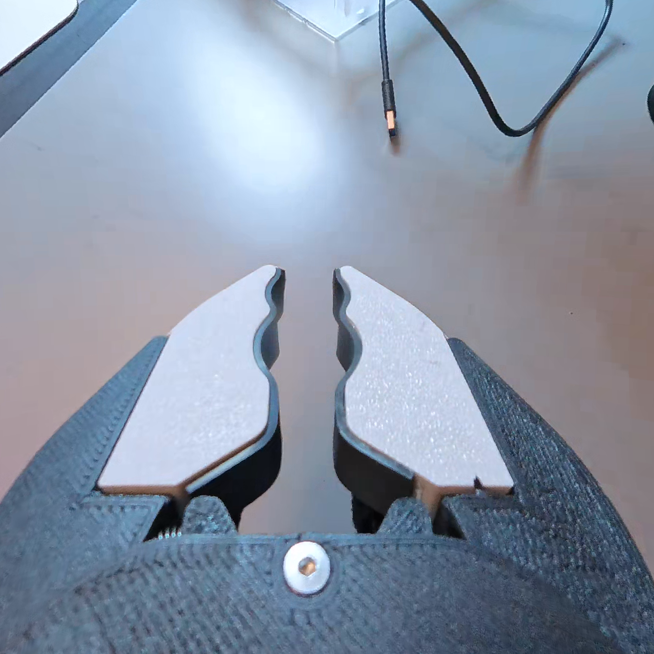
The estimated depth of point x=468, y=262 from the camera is 23.3 cm.
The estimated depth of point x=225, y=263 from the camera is 23.4 cm.
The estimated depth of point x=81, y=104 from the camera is 28.0 cm.
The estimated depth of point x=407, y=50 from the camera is 29.6 cm.
